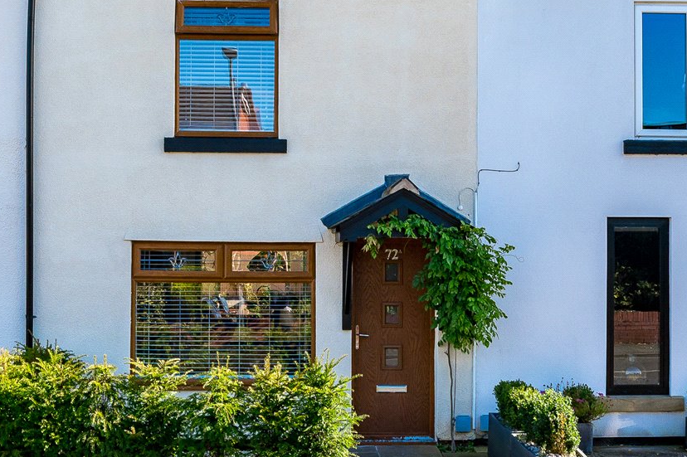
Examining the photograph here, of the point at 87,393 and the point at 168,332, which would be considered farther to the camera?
the point at 168,332

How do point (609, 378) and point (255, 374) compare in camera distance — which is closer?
point (255, 374)

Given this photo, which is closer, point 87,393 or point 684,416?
point 87,393

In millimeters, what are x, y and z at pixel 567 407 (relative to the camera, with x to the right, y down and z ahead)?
(1959, 1573, 7610)

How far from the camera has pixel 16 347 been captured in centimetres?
829

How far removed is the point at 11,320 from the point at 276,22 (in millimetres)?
4477

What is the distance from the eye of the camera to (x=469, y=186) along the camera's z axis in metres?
9.19

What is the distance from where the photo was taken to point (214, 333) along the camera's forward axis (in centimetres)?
894

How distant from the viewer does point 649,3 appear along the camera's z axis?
9.45 metres

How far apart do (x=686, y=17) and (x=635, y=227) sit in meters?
2.52

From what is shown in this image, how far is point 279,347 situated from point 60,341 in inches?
95.8

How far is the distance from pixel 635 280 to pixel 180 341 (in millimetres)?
5213

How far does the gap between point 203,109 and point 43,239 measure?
2.31 m

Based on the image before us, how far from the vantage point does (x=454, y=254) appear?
8.67 meters

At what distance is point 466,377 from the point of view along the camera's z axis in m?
9.31

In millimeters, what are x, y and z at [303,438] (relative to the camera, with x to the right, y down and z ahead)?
(-368, 1770, 6974)

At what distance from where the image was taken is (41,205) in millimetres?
8505

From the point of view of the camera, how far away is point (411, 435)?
9.34 meters

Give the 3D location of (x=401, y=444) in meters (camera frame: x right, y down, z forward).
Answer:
(0.60, 2.36, 9.23)

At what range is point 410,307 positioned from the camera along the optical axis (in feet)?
30.2

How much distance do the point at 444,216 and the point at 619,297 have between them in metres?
2.44
